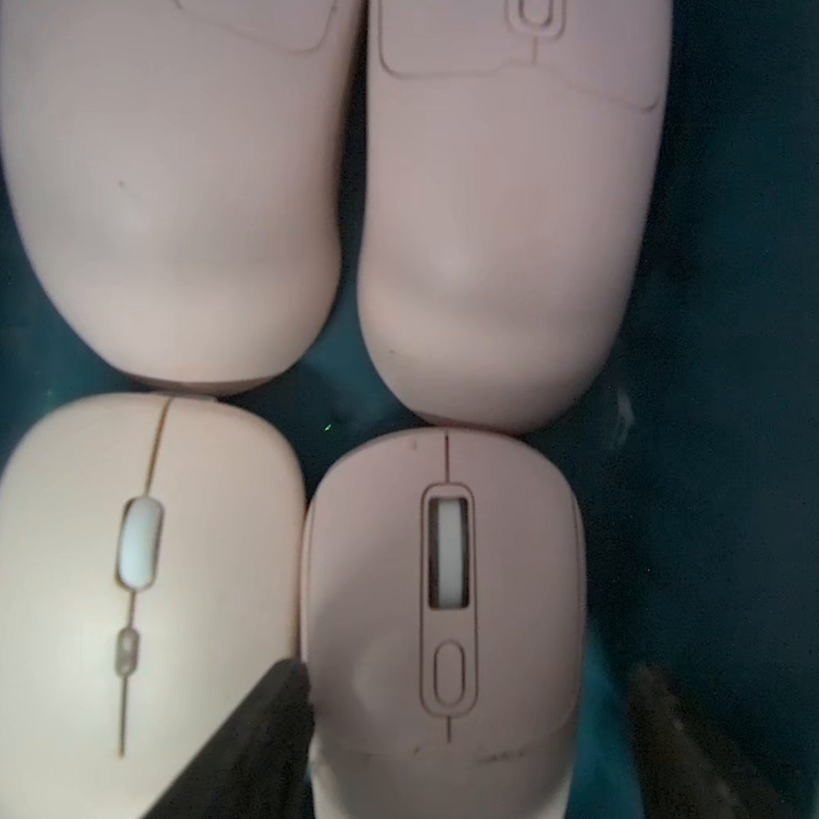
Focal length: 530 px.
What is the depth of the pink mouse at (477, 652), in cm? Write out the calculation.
Actual size ≈ 5.0 cm
Opposite edges: (303, 652), (581, 652)
Size in the image = 581 − 303 = 278 px
Distance from the camera = focal length × actual size ÷ size in the image = 530 × 5.0 ÷ 278 = 9.5 cm
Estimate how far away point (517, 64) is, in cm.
9.0
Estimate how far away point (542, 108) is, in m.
0.091
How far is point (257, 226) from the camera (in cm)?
9.5
